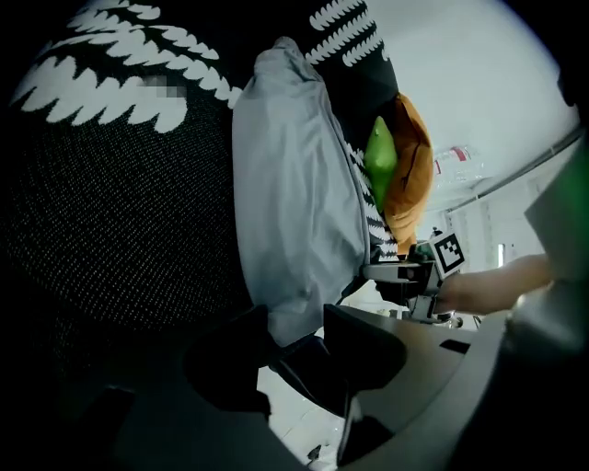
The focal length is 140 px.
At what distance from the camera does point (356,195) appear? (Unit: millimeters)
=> It's 243 mm away.
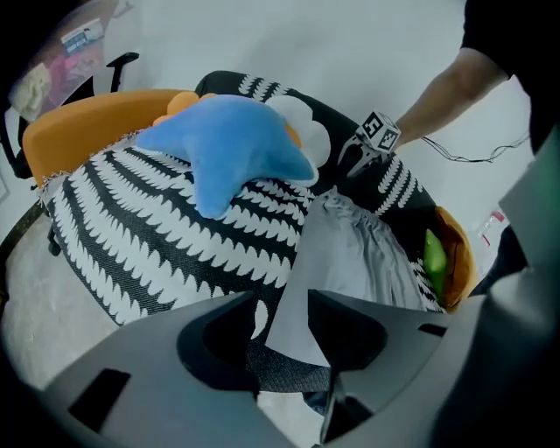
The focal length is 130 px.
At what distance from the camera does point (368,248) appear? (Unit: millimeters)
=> It's 340 mm away.
